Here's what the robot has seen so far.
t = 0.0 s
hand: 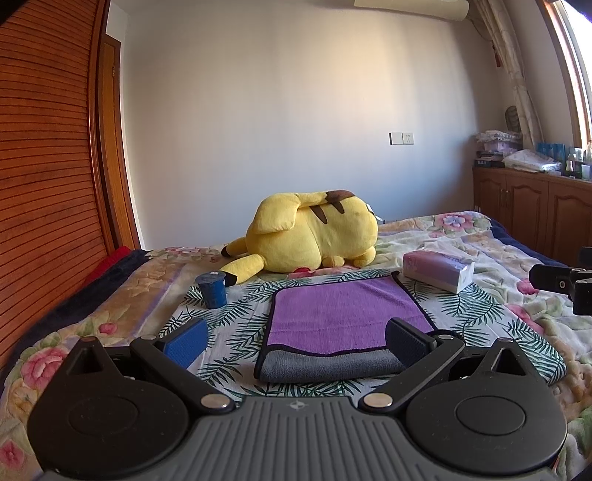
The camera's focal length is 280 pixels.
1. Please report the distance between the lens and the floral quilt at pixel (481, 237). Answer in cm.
87.7cm
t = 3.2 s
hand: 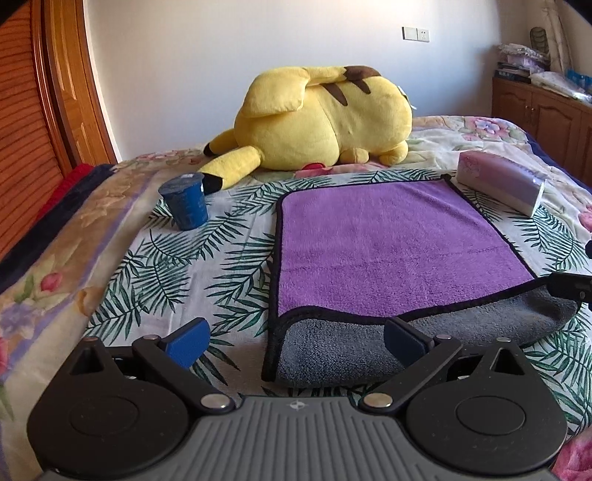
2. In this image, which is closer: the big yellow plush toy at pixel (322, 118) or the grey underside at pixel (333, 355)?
the grey underside
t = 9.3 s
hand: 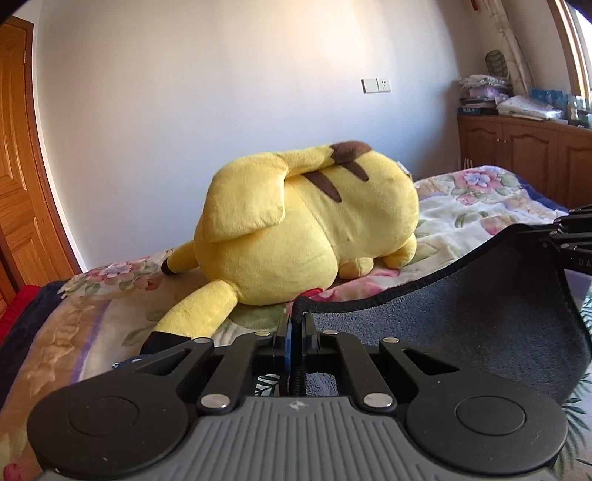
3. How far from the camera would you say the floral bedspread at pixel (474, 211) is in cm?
59.2cm
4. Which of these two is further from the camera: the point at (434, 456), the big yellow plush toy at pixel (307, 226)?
the big yellow plush toy at pixel (307, 226)
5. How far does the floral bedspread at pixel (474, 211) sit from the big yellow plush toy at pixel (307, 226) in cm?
47.8cm
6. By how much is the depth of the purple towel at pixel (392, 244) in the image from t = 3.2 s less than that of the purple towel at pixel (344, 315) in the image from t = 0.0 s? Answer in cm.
20.4cm
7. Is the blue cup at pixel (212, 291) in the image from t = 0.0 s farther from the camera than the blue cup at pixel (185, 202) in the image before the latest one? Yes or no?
yes
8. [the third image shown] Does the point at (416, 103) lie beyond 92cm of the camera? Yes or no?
yes
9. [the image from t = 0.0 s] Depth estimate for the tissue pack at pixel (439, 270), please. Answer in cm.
54.5cm
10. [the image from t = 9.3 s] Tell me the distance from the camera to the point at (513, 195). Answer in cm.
61.0cm
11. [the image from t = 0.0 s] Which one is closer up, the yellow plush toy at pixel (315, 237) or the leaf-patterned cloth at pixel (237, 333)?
the leaf-patterned cloth
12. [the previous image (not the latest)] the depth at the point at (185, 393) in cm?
6.2cm
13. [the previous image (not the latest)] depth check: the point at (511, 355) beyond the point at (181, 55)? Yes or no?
no
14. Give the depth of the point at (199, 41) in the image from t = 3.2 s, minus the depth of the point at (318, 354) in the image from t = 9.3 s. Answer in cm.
100.2cm
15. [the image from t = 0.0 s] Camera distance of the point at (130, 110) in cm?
153.2cm
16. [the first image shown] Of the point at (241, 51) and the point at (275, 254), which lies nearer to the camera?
the point at (275, 254)
